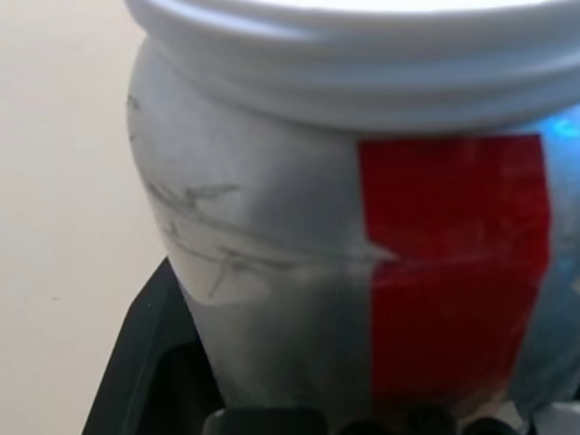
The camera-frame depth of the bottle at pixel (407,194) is 5 cm.
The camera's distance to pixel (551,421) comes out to 6 cm.
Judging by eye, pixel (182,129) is 6 cm from the camera.
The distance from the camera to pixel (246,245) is 6 cm.
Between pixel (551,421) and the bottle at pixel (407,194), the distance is 3 cm.
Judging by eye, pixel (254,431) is 6 cm from the camera.
